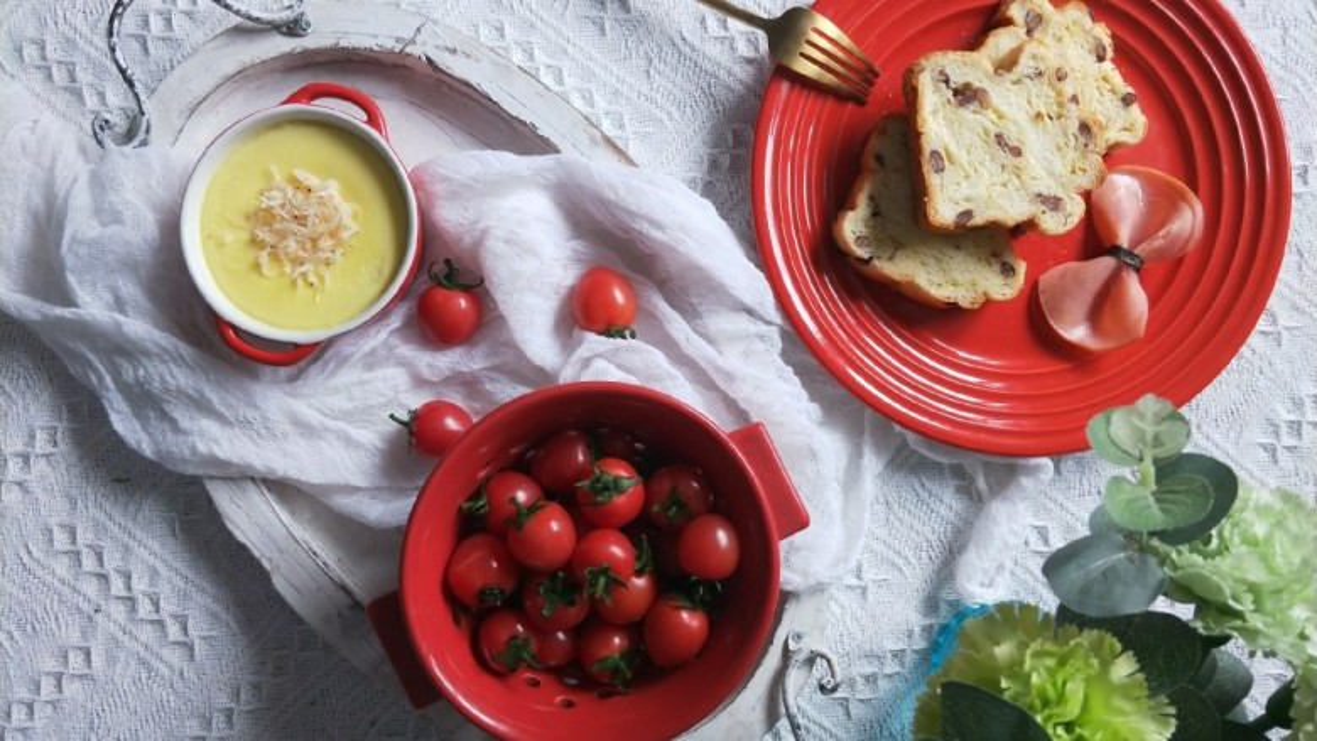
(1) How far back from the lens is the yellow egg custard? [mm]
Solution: Around 824 mm
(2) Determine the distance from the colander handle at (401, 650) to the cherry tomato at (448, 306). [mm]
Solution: Around 159 mm
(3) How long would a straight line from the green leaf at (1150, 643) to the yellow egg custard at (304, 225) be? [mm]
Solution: Around 412 mm
